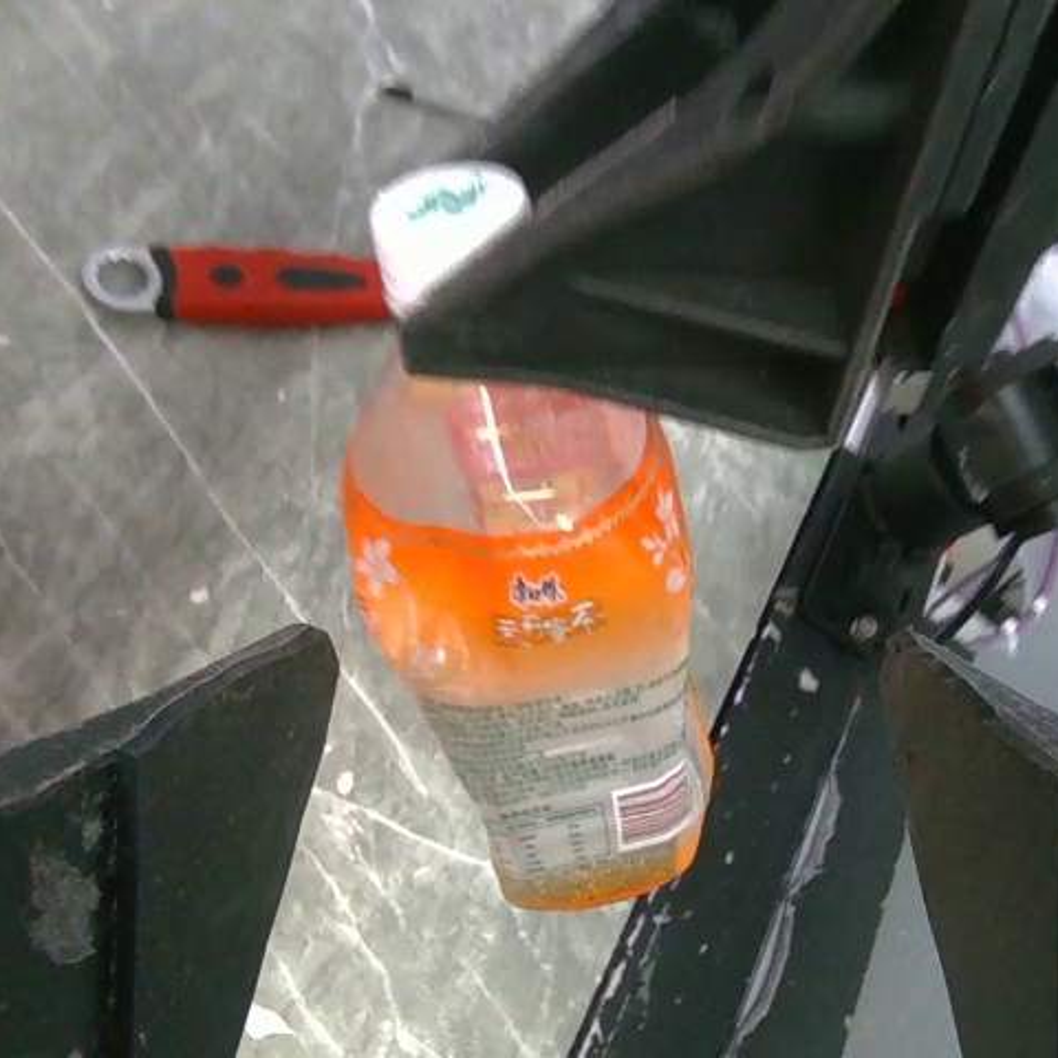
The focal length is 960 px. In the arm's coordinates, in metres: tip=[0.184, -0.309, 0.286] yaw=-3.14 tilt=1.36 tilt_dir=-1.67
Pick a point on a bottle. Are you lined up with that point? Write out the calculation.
Bottle: pixel (519, 549)
Where the gripper would land, going straight down: (508, 719)
Error right in the picture ≈ -0.008 m
Error up in the picture ≈ 0.025 m
Picture right, in the arm's axes = (cos(yaw), sin(yaw)) = (cos(-3.14), sin(-3.14)) = (-1.000, -0.002)
Picture up, in the arm's axes = (-sin(yaw), cos(yaw)) = (0.002, -1.000)
Move = error right × picture right + error up × picture up = -0.008 × (-1.000, -0.002) + 0.025 × (0.002, -1.000) = (0.008, -0.025) m
Goal = tip + move = (0.184, -0.309) + (0.008, -0.025) = (0.192, -0.334) m
Length of the move = √(0.008² + (-0.025)²) = 0.026 m
Lined up (within 0.02 m)? 0.026 ≥ 0.02, so no
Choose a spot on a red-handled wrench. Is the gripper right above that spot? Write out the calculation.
Red-handled wrench: pixel (195, 285)
Where the gripper would land, going straight down: (508, 719)
Error right in the picture ≈ -0.096 m
Error up in the picture ≈ 0.224 m
Picture right, in the arm's axes = (cos(yaw), sin(yaw)) = (cos(-3.14), sin(-3.14)) = (-1.000, -0.002)
Picture up, in the arm's axes = (-sin(yaw), cos(yaw)) = (0.002, -1.000)
Move = error right × picture right + error up × picture up = -0.096 × (-1.000, -0.002) + 0.224 × (0.002, -1.000) = (0.096, -0.224) m
Goal = tip + move = (0.184, -0.309) + (0.096, -0.224) = (0.280, -0.533) m
Length of the move = √(0.096² + (-0.224)²) = 0.244 m
Lined up (within 0.02 m)? 0.244 ≥ 0.02, so no
